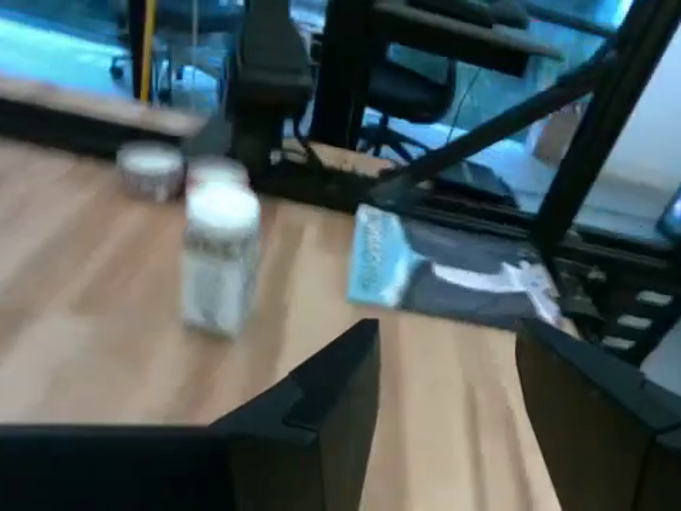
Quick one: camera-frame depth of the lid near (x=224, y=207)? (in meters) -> roughly 0.297 m
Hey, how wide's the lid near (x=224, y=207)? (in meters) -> roughly 0.044 m
